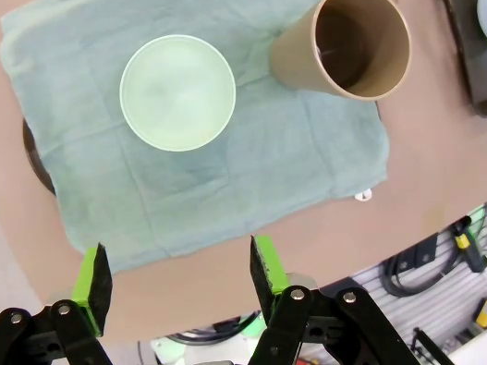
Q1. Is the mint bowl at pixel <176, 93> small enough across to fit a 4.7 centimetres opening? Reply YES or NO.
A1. NO.

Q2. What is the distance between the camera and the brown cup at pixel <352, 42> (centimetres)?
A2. About 29.8 centimetres.

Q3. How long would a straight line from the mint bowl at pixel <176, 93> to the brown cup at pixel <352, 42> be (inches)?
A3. About 7.5 inches.

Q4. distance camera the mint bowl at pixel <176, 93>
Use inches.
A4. About 14.0 inches.

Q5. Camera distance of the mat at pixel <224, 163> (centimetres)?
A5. About 38.6 centimetres.

